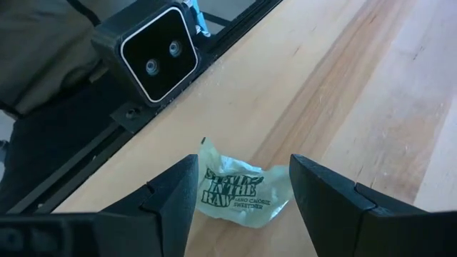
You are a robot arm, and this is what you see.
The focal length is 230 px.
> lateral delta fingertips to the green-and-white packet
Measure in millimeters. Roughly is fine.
5 left
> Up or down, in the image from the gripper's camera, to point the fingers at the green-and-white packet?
down
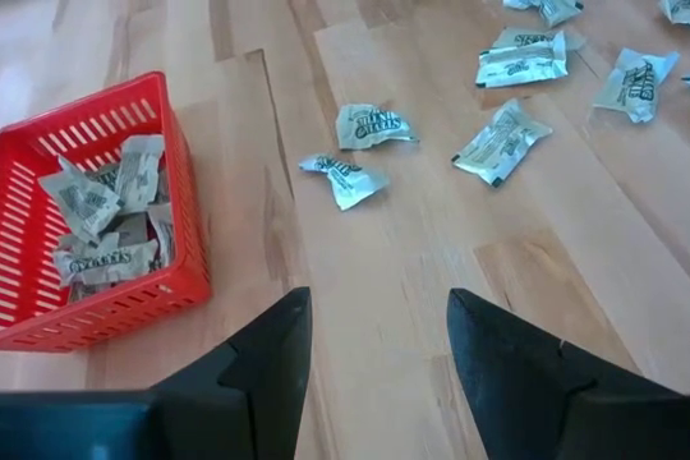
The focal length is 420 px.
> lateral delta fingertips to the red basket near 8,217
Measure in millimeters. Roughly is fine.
201 left
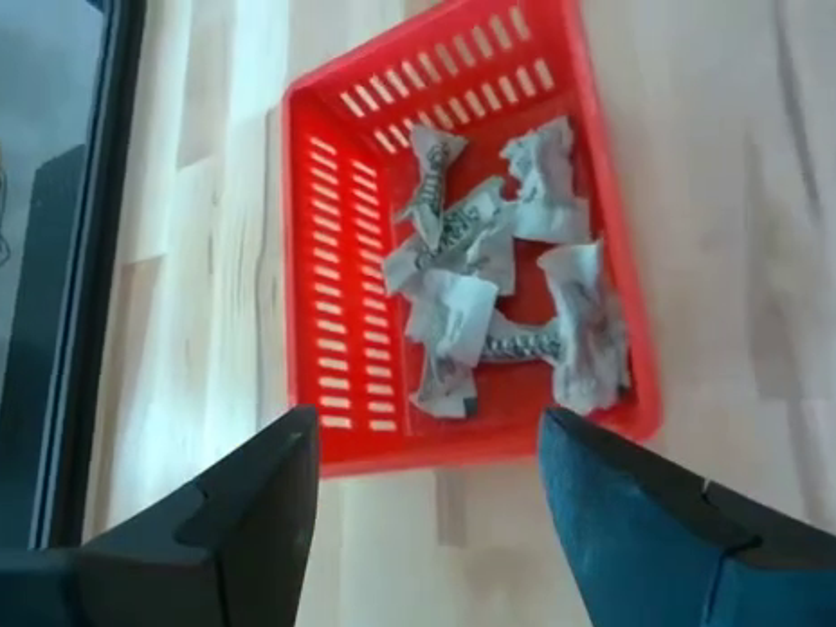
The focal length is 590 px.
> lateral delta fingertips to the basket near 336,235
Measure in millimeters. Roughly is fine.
27 left
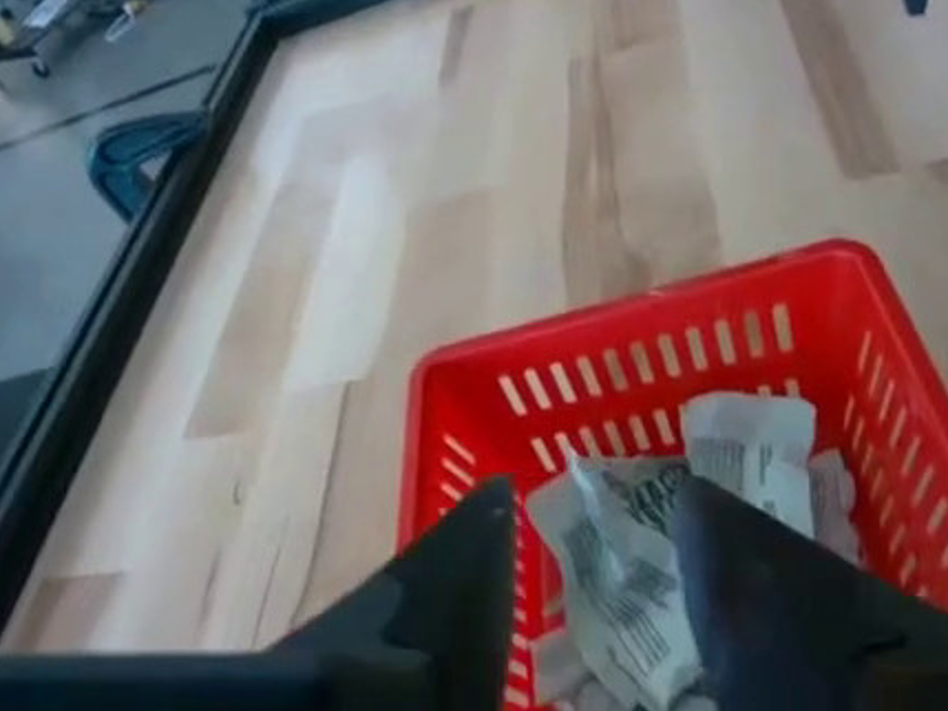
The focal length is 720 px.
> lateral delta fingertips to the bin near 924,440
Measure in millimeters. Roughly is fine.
64 right
